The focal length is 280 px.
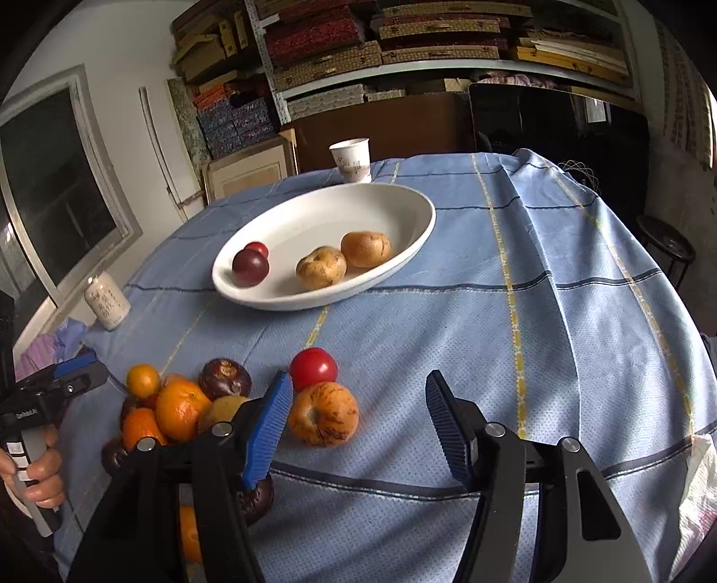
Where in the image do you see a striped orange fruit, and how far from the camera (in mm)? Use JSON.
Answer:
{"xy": [323, 413], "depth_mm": 139}

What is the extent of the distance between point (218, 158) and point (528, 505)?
1900mm

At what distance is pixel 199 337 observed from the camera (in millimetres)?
252

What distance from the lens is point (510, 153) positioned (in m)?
0.919

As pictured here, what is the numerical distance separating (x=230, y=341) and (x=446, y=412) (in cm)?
21.0

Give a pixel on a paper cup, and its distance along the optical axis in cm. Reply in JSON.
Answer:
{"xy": [352, 159], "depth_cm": 44.3}

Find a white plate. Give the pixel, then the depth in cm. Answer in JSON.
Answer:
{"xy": [313, 210], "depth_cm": 38.2}

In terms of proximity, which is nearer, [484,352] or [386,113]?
[484,352]

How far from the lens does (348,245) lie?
241mm

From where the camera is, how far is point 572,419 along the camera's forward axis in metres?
0.115

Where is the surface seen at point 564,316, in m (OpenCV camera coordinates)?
(0.159, 0.008, 0.172)

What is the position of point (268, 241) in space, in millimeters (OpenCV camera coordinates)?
(-125, -87, 352)

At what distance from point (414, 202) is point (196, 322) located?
289mm

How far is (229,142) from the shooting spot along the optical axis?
132.8 cm

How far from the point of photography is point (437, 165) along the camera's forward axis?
19.00 inches

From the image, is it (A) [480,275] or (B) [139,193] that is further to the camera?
(B) [139,193]

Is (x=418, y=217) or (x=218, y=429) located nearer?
(x=218, y=429)

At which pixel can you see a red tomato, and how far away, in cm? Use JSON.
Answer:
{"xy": [313, 363], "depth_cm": 16.9}

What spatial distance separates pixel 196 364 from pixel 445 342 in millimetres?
219

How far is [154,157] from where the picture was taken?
1.043 metres

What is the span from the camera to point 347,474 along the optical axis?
13.4cm

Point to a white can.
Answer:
(107, 302)
